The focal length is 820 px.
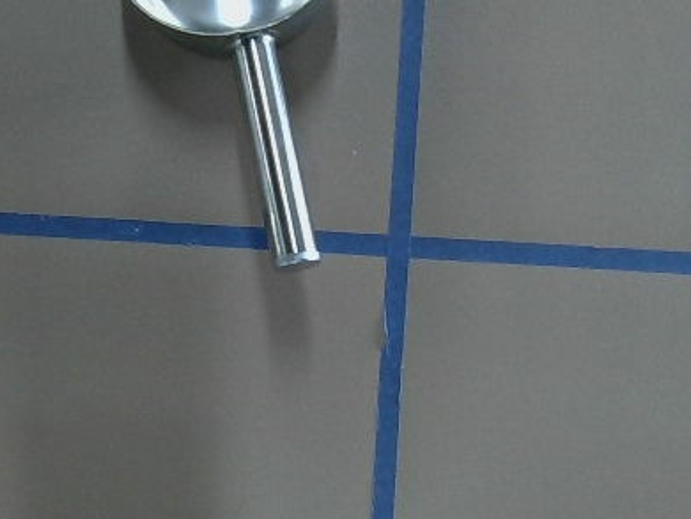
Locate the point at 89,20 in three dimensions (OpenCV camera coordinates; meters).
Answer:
(-0.117, -0.109, 0.370)

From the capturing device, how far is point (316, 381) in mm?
364

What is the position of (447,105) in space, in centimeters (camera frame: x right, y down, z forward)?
(4.6, -6.9, 37.8)

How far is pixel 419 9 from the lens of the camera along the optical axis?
1.248 ft

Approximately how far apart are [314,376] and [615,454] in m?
0.14

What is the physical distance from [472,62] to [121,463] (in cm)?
24.0

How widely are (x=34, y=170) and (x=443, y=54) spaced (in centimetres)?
19.3

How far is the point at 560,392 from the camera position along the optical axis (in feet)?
1.22

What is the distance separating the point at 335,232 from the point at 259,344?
2.39 inches

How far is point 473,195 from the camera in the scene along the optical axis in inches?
14.79

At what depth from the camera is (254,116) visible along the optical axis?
32.5 cm

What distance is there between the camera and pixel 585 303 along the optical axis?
1.231 feet

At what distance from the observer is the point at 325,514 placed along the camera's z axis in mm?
360

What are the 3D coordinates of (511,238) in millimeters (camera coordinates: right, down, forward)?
(74, -9, 375)

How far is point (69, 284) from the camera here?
14.19 inches

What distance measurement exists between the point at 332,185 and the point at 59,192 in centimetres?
12.3

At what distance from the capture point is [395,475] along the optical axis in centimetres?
36.3

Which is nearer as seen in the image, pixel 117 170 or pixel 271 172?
pixel 271 172

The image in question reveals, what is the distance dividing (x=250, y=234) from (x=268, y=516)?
12.6 cm

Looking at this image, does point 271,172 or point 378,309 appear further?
point 378,309

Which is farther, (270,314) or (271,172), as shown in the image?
(270,314)
